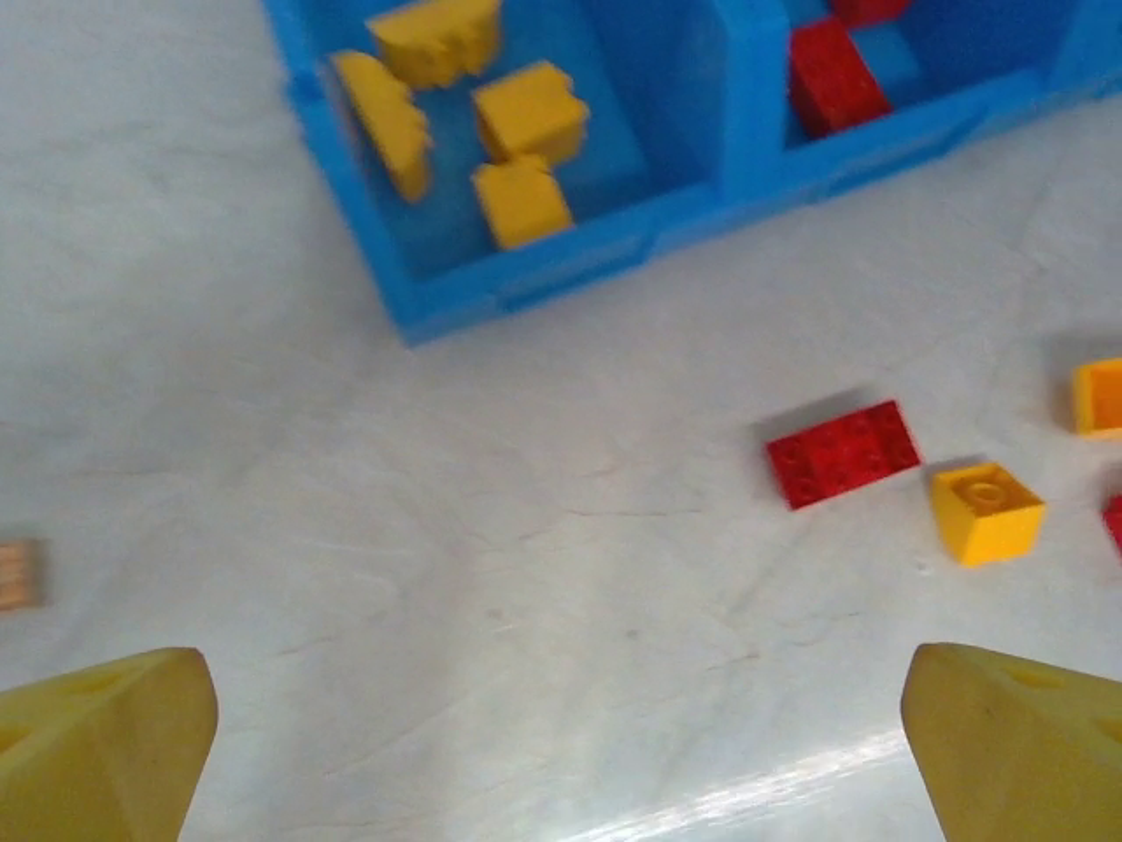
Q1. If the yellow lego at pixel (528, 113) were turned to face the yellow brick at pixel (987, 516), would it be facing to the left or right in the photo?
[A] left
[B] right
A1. [B] right

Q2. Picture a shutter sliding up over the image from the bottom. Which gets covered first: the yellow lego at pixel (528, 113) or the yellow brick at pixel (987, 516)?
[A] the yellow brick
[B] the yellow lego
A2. [A] the yellow brick

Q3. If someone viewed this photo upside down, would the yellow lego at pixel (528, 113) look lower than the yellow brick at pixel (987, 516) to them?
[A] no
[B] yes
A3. [B] yes

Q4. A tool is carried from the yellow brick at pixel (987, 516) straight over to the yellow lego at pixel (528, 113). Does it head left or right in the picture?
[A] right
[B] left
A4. [B] left

